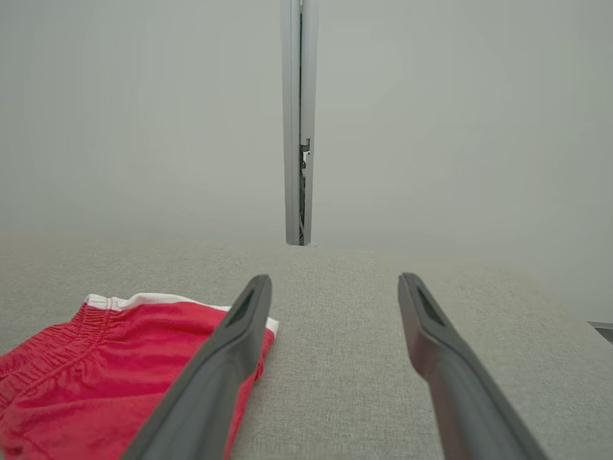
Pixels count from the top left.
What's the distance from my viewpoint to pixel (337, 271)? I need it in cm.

Roughly 40.4 cm from the viewpoint.

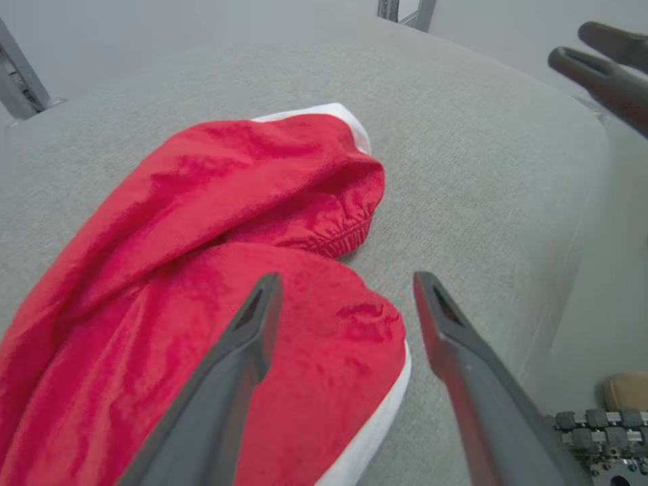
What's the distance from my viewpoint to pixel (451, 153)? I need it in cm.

Roughly 27.4 cm from the viewpoint.

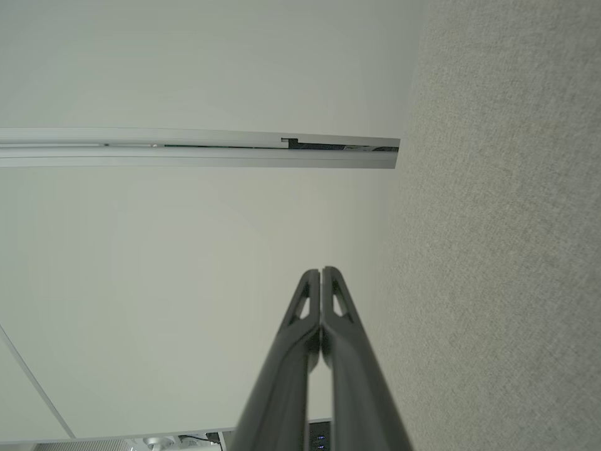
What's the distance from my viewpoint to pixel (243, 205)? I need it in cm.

Roughly 59.0 cm from the viewpoint.

